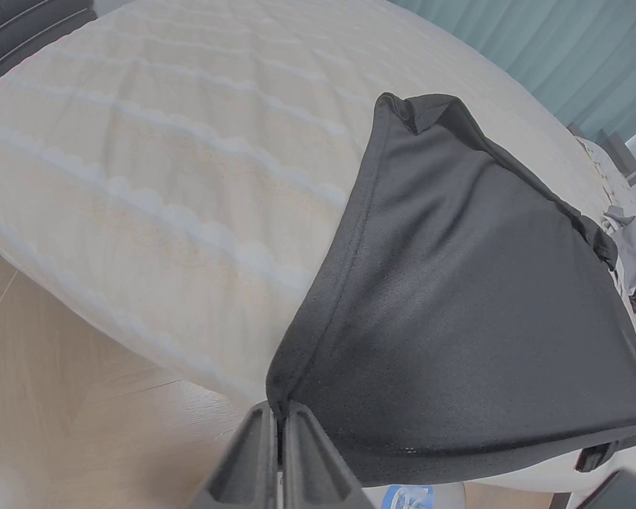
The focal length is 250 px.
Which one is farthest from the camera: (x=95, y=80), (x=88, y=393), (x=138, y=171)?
(x=88, y=393)

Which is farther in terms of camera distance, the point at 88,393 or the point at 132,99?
the point at 88,393

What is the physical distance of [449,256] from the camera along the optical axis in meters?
0.192

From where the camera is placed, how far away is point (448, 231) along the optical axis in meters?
0.201

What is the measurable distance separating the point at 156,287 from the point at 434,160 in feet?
0.846

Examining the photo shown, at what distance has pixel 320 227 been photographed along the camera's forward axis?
166mm

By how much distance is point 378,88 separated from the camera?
27.6 centimetres

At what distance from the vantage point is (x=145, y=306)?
119 millimetres

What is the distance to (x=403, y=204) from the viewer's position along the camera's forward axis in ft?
0.632

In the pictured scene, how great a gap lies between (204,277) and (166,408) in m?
0.467

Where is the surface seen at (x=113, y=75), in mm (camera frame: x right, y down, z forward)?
(-201, -195, 172)

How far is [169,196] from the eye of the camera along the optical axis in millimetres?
143

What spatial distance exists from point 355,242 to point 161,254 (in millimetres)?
121

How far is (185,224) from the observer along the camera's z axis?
140mm

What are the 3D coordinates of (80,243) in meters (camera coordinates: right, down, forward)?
(-0.150, -0.011, 0.115)

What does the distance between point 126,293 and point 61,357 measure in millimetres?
565

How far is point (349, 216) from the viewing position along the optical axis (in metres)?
0.171

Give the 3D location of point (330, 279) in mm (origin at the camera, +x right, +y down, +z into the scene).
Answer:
(7, 14, 144)

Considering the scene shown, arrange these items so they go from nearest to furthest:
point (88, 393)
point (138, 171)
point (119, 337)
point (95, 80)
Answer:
point (119, 337) → point (138, 171) → point (95, 80) → point (88, 393)

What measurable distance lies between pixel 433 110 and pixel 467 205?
0.114 meters

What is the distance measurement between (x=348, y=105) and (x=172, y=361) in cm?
27.0

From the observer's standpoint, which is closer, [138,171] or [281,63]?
[138,171]
